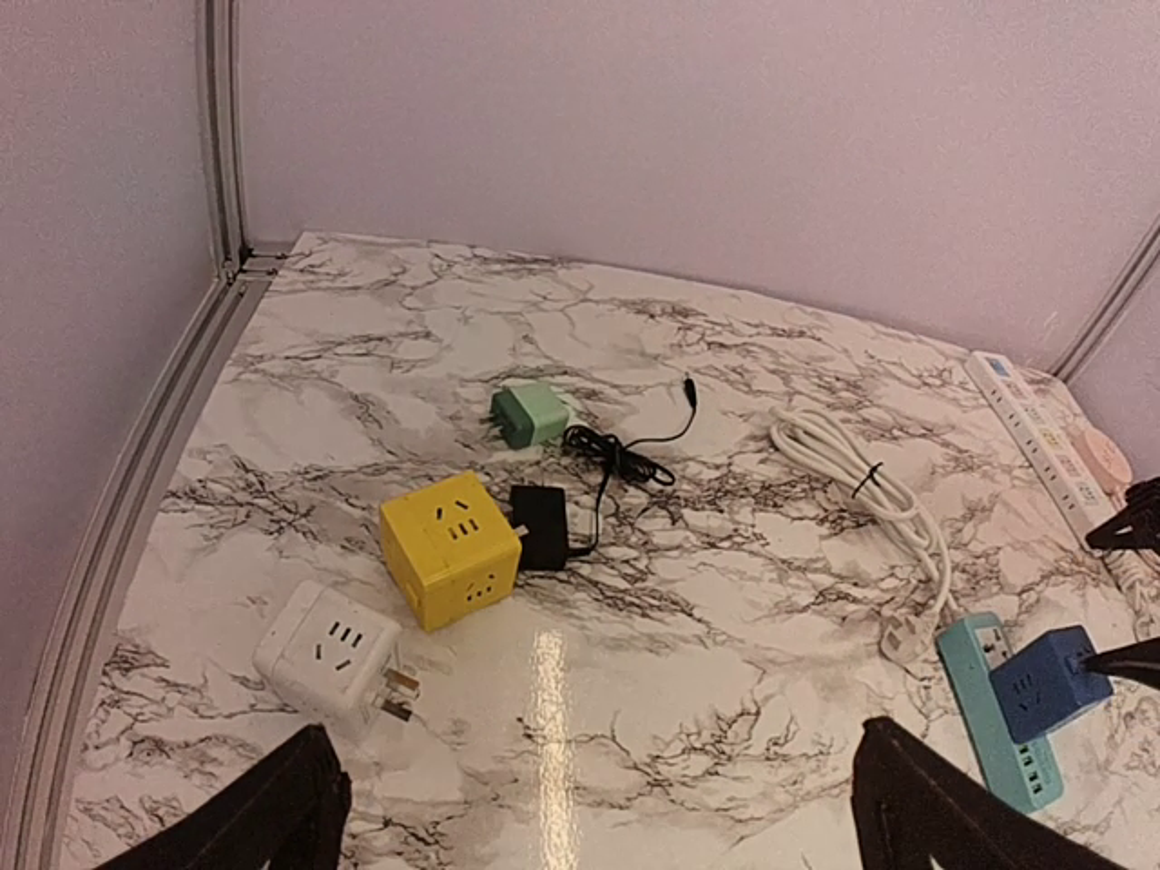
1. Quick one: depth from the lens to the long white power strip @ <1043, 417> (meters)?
approx. 0.625 m
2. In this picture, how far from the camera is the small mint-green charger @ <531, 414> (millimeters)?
approx. 430 mm
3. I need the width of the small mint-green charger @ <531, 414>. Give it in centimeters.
approx. 4.9 cm
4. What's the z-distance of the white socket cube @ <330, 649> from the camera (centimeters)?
approx. 25.8 cm
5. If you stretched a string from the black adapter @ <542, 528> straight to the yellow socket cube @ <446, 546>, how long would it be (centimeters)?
approx. 7.8 cm
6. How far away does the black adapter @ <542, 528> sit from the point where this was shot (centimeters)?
approx. 37.4 cm
